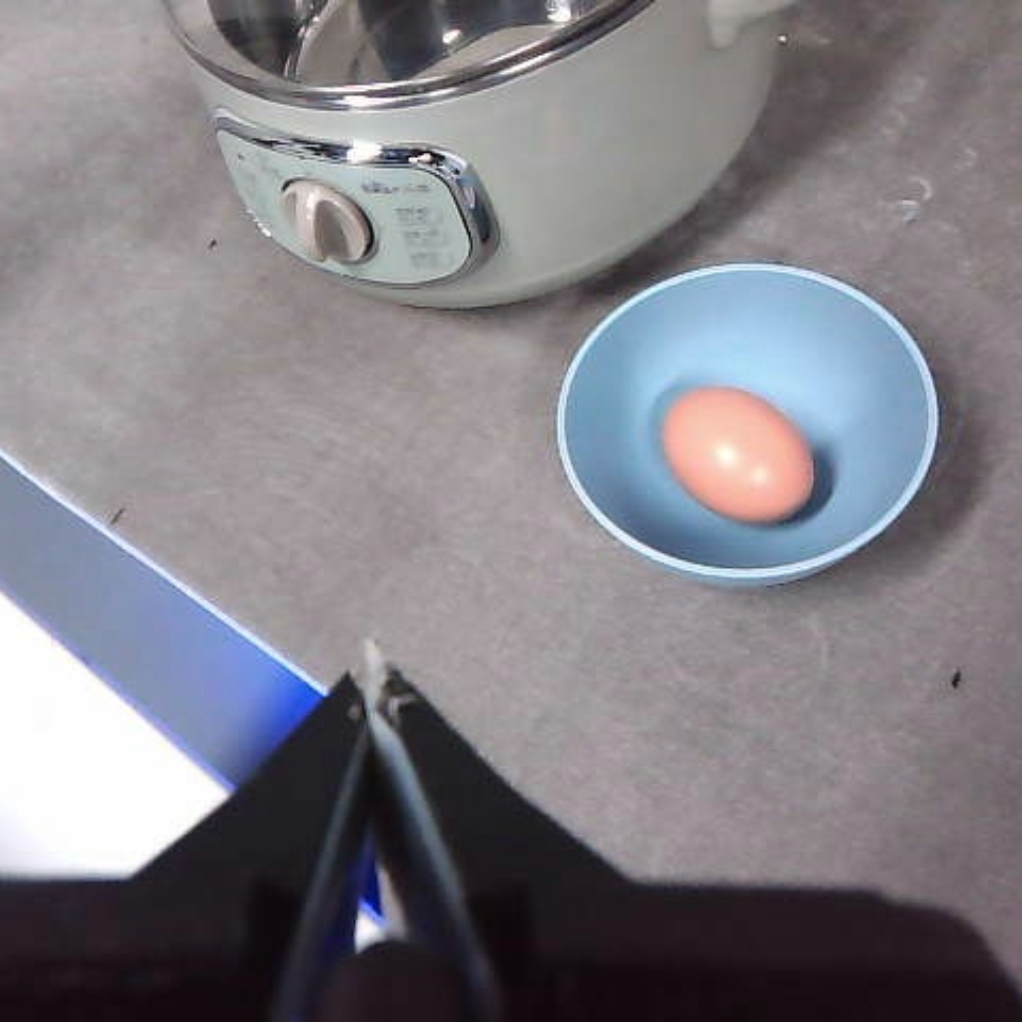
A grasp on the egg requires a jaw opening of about 5.7 centimetres.
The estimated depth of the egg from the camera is 34.1 centimetres.
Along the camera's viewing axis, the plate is 36.6 centimetres out.
